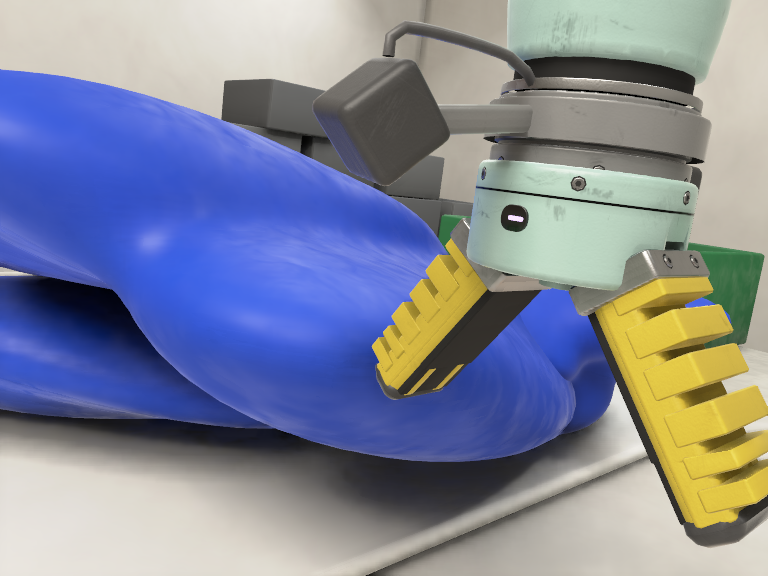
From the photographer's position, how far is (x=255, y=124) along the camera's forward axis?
198.6 centimetres

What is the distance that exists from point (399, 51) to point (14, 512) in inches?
120.21

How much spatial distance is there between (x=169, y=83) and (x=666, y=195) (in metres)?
2.56

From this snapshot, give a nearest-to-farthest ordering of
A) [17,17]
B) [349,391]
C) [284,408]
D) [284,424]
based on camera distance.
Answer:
[349,391] → [284,408] → [284,424] → [17,17]

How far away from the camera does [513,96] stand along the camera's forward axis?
20.2 cm

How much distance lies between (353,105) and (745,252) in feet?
4.97

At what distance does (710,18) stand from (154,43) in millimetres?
2537

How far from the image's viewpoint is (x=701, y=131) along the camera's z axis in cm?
19.4

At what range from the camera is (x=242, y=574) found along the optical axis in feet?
1.32

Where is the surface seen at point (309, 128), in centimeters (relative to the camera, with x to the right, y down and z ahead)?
(-22.7, -48.7, 203.8)

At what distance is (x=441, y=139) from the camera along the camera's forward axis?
0.17 m

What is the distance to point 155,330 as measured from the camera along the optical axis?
0.35 meters

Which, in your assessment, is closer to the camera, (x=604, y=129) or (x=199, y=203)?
(x=604, y=129)

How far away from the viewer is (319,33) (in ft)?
9.42

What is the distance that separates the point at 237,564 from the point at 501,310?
0.880 feet

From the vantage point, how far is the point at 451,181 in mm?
3154

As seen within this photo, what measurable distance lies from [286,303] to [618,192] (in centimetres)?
16.5

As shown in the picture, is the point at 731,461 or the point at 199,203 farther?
the point at 199,203

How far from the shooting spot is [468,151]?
10.088 ft

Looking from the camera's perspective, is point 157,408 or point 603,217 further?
point 157,408

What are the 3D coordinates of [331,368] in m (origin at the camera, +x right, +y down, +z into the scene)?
(-0.023, 0.036, 0.297)

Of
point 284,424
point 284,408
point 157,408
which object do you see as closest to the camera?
point 284,408

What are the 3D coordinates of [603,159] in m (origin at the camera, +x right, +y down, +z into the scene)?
(0.062, -0.036, 0.190)
